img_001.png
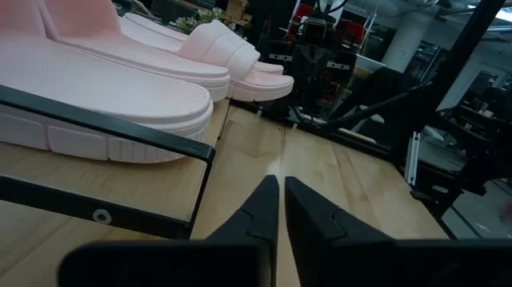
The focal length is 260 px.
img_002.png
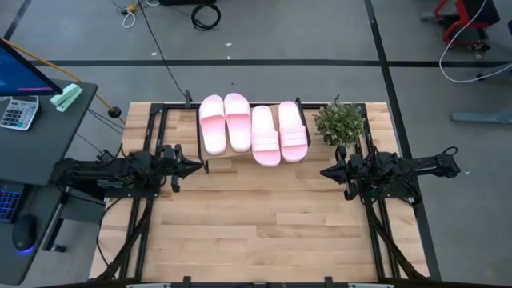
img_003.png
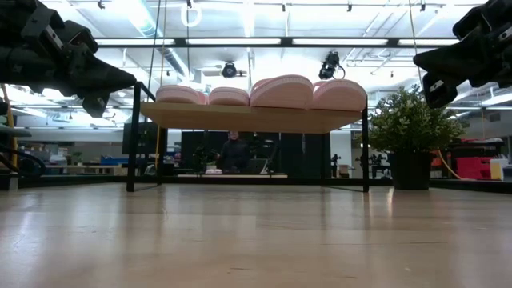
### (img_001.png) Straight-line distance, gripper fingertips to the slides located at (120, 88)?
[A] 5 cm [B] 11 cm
[B]

